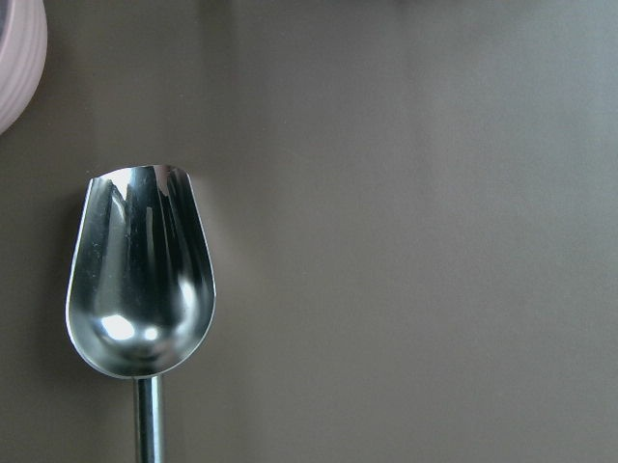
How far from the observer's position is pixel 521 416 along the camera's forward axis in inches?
12.93

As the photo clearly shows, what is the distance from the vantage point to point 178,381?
0.324 metres

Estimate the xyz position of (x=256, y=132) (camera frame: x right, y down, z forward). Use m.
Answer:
(-0.039, -0.072, 0.328)

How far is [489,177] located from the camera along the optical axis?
0.330 metres

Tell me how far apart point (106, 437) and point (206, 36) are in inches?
11.83

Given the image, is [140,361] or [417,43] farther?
[417,43]

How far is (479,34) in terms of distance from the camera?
0.332m

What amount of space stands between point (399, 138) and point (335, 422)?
21.3 centimetres

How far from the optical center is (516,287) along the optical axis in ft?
1.082

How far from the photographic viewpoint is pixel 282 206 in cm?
32.7

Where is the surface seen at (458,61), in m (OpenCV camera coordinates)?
(0.110, -0.125, 0.331)

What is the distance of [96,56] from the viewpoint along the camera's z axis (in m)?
0.326

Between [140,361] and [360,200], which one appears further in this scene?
[360,200]

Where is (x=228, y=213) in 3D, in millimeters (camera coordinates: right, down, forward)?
(-60, -12, 327)

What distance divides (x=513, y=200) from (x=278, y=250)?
17.7 cm

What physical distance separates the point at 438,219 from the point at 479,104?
9.1 centimetres

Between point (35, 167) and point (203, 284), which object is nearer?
point (203, 284)

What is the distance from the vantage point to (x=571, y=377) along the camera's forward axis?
330 mm

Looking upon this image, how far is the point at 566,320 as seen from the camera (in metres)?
0.330

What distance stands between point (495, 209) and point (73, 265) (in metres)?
0.297

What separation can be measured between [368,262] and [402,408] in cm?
10.9
